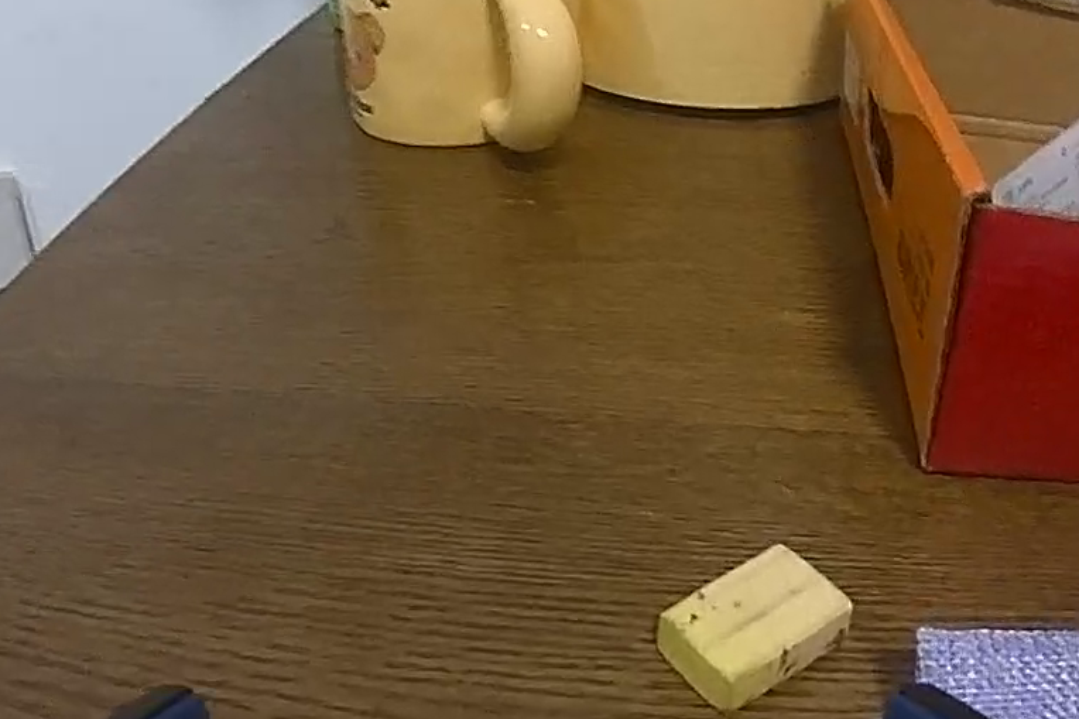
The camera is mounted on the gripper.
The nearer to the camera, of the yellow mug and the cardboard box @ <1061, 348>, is the cardboard box.
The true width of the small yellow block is 2.3 cm.
